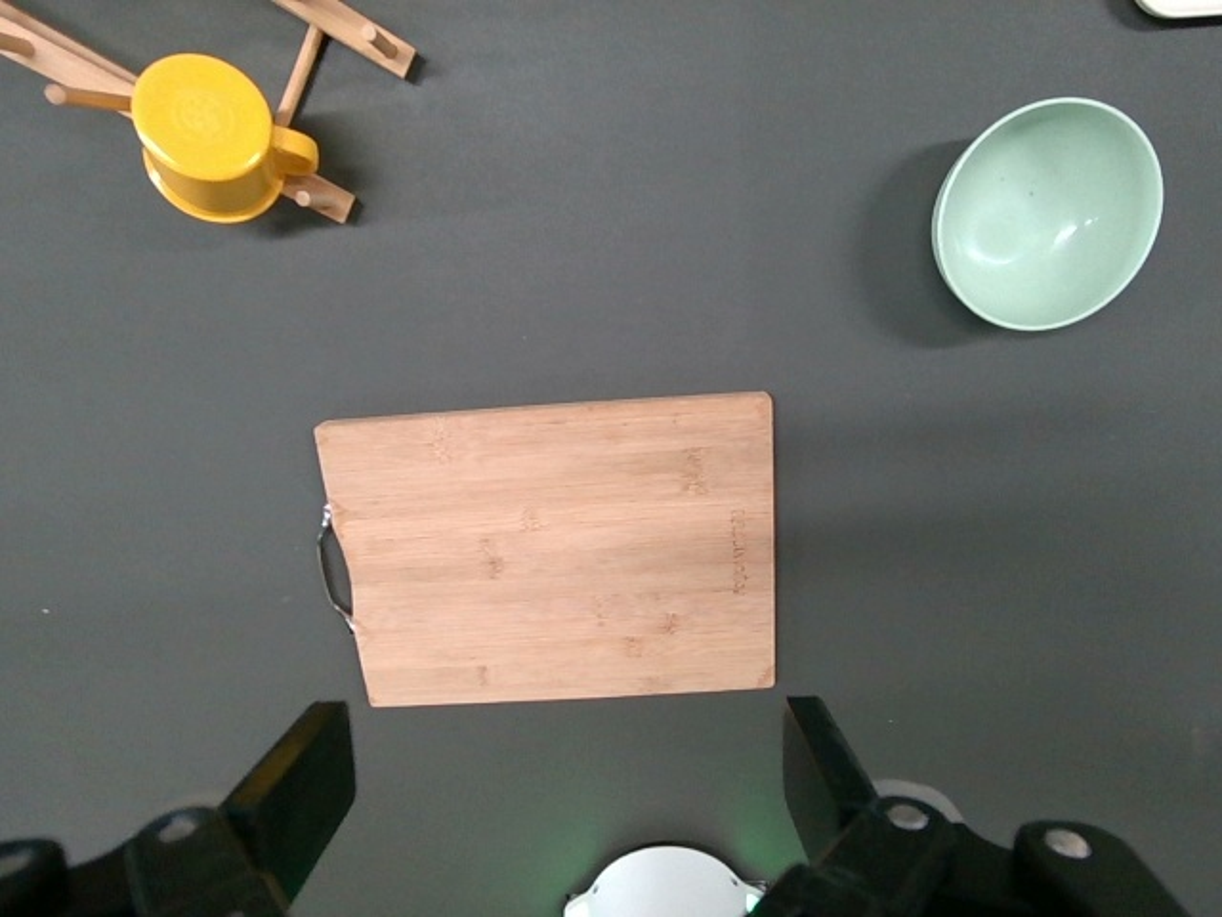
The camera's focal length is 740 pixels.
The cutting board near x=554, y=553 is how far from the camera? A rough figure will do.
56cm
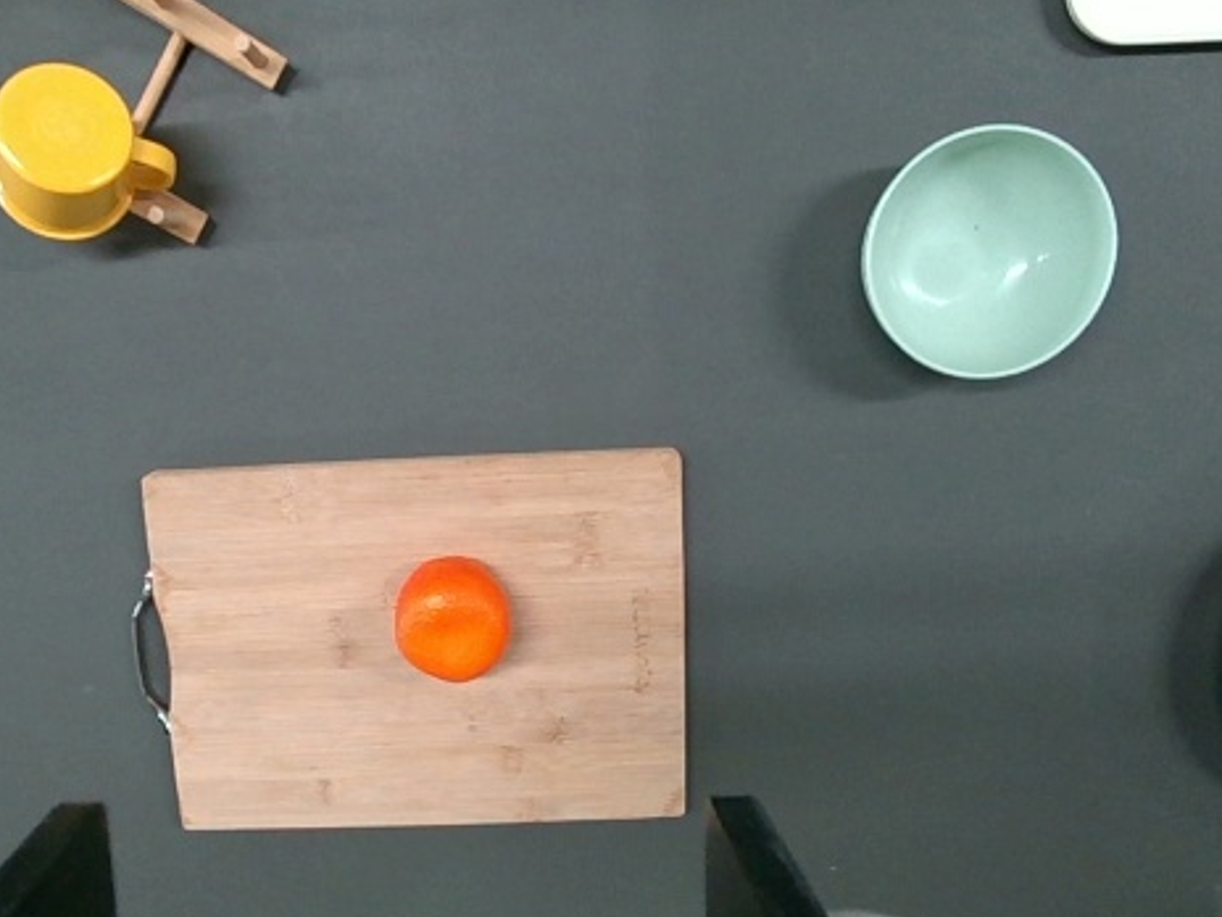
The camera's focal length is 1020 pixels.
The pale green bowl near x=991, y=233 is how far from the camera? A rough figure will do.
58cm
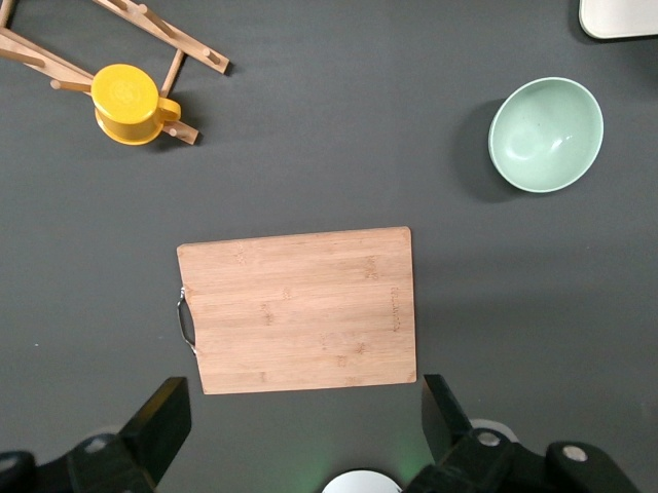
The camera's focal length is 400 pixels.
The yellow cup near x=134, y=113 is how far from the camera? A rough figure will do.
43cm
